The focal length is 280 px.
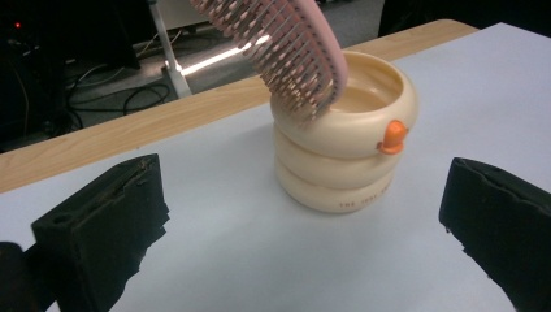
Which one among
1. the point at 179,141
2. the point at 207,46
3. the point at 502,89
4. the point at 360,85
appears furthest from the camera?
the point at 207,46

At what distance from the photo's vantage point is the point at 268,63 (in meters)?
0.144

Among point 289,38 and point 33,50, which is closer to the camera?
point 289,38

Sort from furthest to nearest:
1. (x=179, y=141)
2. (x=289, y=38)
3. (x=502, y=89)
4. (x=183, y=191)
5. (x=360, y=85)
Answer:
(x=502, y=89) > (x=179, y=141) > (x=183, y=191) > (x=360, y=85) > (x=289, y=38)

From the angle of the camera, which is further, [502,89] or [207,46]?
[207,46]

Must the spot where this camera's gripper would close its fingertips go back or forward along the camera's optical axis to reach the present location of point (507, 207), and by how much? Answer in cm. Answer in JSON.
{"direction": "back", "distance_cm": 4.7}

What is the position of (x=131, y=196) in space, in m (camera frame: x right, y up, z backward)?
(-0.036, -0.010, -0.070)

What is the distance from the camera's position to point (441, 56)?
1.330ft

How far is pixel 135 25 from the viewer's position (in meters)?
1.549

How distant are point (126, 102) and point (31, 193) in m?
1.318

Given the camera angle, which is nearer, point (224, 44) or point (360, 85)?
point (360, 85)

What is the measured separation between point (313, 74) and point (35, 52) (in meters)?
1.633

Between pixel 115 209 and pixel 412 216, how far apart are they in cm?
22.4

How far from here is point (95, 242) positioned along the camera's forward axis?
59 mm

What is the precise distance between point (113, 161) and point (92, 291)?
0.263 meters

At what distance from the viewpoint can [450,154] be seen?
274mm

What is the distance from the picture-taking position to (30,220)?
24.1 cm

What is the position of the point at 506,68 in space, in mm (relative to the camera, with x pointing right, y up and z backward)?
(309, 118, -375)

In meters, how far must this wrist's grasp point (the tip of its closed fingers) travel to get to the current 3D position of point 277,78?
0.063

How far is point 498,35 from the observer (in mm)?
439

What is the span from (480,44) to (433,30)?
10.7cm

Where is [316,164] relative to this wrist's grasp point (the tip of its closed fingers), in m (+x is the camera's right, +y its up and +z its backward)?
(0.018, 0.002, -0.080)

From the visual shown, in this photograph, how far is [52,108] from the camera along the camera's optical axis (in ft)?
3.949

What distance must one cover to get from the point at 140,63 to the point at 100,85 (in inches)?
10.55

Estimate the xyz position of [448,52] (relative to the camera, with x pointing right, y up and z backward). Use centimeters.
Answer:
(25.5, 15.3, -41.2)

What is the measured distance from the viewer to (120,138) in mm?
342

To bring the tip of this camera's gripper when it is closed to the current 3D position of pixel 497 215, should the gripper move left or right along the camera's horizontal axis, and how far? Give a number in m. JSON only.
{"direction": "right", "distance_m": 0.045}
